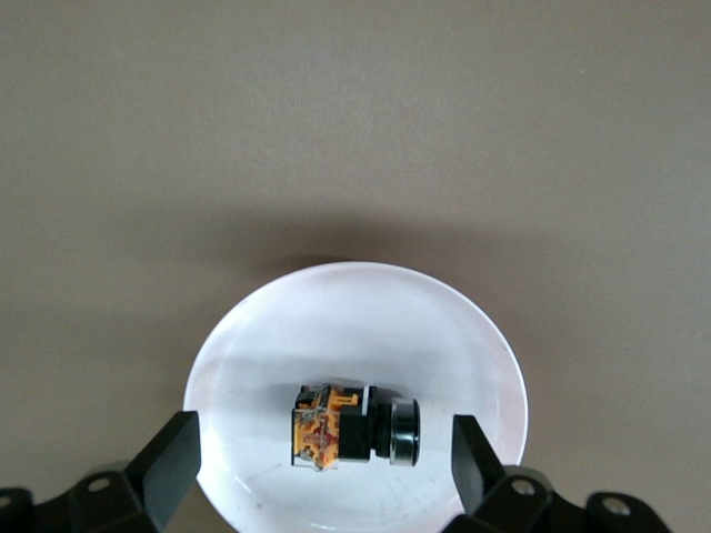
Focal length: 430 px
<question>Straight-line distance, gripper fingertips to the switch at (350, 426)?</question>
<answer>About 5.8 cm from the switch at (350, 426).</answer>
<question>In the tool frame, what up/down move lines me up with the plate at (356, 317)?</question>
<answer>Move the gripper 2.5 cm up.</answer>
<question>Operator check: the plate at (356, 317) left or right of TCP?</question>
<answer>That's right.</answer>
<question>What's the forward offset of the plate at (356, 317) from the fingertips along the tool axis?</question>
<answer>Still 7.4 cm.</answer>
